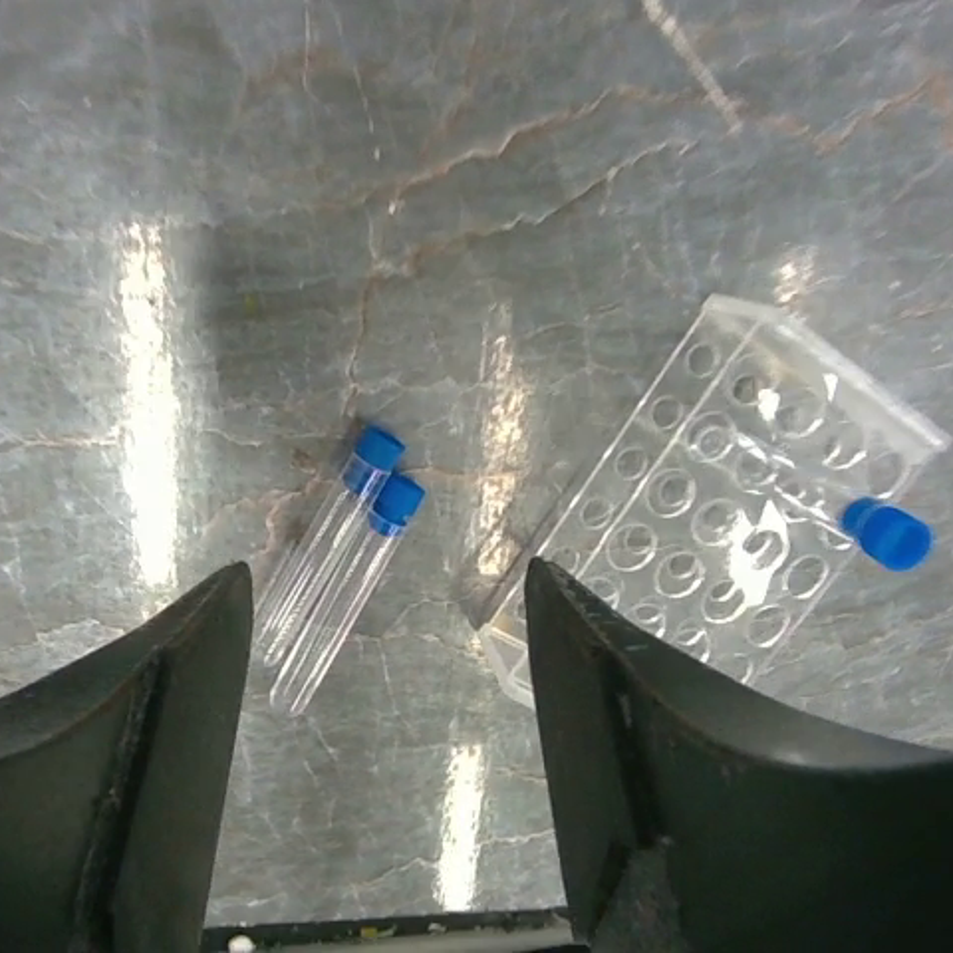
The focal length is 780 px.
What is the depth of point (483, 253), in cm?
22.1
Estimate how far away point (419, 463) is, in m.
0.24
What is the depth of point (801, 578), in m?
0.28
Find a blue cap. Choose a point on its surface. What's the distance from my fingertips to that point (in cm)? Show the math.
Where the fingertips would meet: pixel (387, 576), depth ≈ 14.9 cm
Blue cap: pixel (894, 537), depth ≈ 17.0 cm
Ahead = object depth − fingertip depth = 17.0 − 14.9 = 2.1 cm
Right of the fingertips ≈ 11.2 cm
Down from the fingertips ≈ -0.6 cm
Straight-line distance = √(ahead² + right² + down²) = √(2.1² + 11.2² + (-0.6)²) = 11.4 cm
